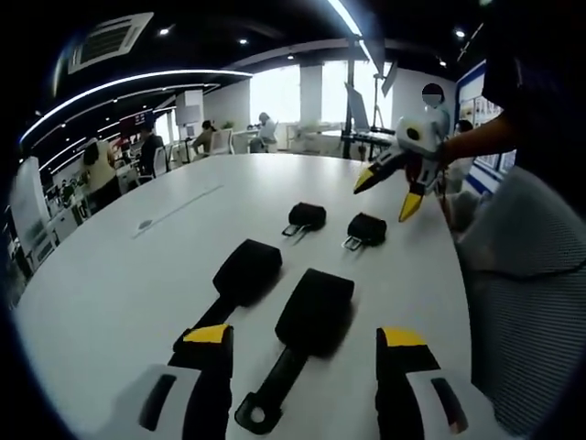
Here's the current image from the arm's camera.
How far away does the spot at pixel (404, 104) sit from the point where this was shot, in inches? 100.5 in
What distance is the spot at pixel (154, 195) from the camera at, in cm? 49.1 cm
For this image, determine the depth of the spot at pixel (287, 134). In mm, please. 3399 mm
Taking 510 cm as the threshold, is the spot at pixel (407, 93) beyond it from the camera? no
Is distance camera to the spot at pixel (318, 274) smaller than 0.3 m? yes
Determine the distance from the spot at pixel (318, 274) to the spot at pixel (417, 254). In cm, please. 16.4 cm
